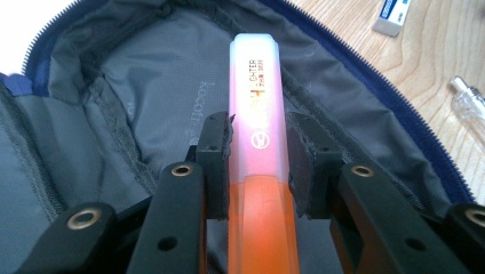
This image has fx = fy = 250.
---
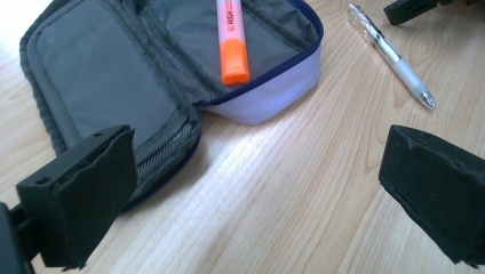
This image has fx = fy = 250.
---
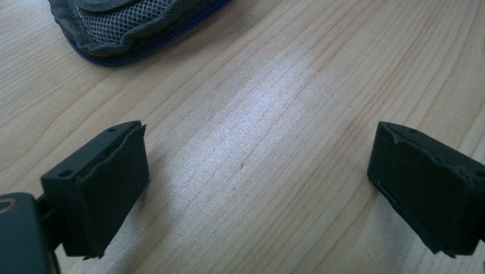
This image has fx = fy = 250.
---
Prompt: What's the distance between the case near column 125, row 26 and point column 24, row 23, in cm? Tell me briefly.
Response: That's roughly 6.8 cm.

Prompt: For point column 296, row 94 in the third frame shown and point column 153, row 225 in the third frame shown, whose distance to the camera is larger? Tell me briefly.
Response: It would be point column 296, row 94 in the third frame shown.

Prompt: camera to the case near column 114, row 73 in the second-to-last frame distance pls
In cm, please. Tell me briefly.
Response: Roughly 19.8 cm.

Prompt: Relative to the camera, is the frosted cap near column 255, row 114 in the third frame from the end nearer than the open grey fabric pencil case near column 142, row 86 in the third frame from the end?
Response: Yes

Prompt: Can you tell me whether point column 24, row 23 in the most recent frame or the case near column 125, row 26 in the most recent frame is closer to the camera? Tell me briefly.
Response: The case near column 125, row 26 in the most recent frame is closest.

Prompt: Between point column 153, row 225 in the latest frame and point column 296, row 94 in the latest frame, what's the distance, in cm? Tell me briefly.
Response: roughly 8.2 cm

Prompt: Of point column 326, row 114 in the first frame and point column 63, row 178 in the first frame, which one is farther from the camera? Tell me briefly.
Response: Point column 326, row 114 in the first frame lies farther out.

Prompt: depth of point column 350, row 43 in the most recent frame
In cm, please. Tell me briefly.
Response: Point column 350, row 43 in the most recent frame sits about 12.8 cm away.

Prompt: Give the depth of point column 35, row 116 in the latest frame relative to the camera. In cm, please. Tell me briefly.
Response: Approximately 10.8 cm.

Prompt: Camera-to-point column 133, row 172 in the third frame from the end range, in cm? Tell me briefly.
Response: Estimated at 13.0 cm.

